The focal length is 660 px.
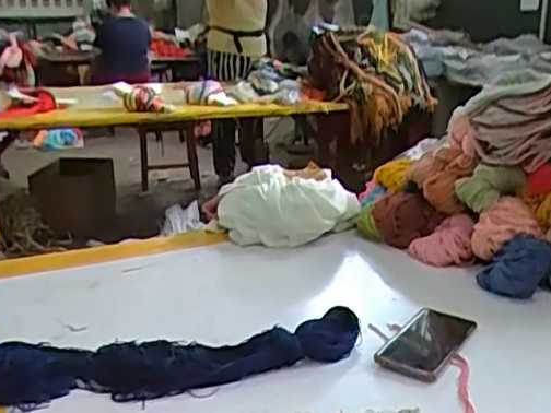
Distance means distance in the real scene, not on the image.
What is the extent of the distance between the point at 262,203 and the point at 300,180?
0.250 feet

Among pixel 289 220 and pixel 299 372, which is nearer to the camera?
pixel 299 372

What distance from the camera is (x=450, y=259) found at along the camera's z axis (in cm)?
106.2

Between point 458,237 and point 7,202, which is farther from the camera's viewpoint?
point 7,202

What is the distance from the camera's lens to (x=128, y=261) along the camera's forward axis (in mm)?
1089

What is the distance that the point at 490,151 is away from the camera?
1.075 metres

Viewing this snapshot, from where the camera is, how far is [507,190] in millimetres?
1031

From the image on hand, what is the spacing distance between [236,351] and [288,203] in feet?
1.430

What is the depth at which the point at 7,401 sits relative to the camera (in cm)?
69.0

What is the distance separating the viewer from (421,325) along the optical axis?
2.813 feet

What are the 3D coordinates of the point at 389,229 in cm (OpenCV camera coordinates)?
(19.8, 4.1, 113.8)

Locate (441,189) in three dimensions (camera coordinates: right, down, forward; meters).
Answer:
(0.286, -0.029, 1.131)

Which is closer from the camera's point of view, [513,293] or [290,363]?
[290,363]

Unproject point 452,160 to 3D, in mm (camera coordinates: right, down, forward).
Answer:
(310, -81, 1150)

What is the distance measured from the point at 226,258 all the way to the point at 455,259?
0.371m

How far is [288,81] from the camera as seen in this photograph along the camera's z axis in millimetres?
2909

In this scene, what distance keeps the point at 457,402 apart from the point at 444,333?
0.158 m

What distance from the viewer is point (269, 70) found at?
291.5cm

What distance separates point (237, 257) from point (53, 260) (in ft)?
0.985

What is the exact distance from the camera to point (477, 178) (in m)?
1.047

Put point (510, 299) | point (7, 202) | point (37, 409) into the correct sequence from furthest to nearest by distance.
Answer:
point (7, 202) > point (510, 299) > point (37, 409)

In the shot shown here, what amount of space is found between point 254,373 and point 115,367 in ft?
0.500

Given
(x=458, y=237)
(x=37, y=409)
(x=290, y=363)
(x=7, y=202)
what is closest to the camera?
(x=37, y=409)
